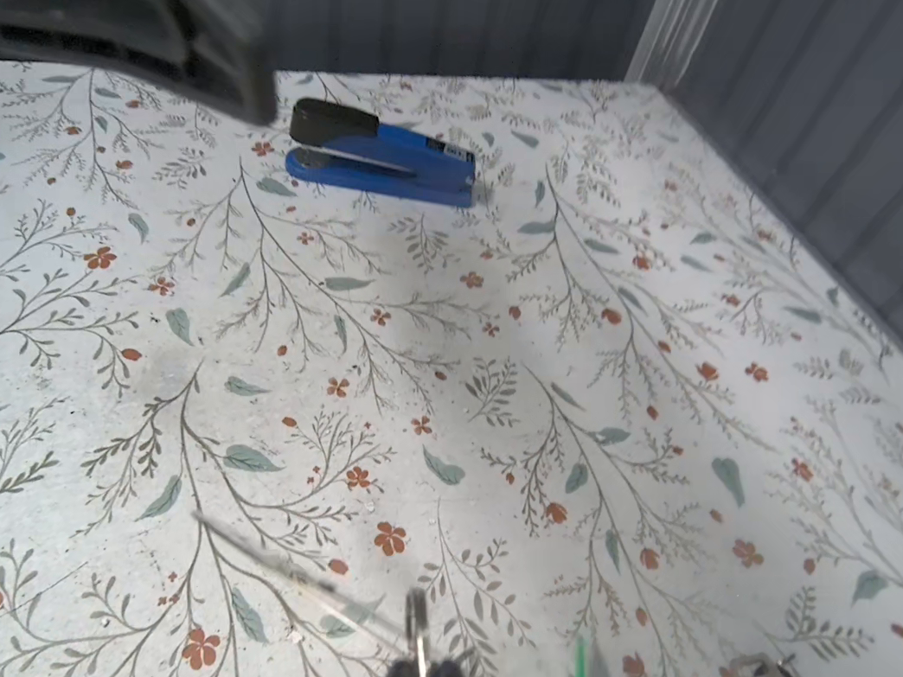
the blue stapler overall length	0.142m
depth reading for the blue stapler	0.448m
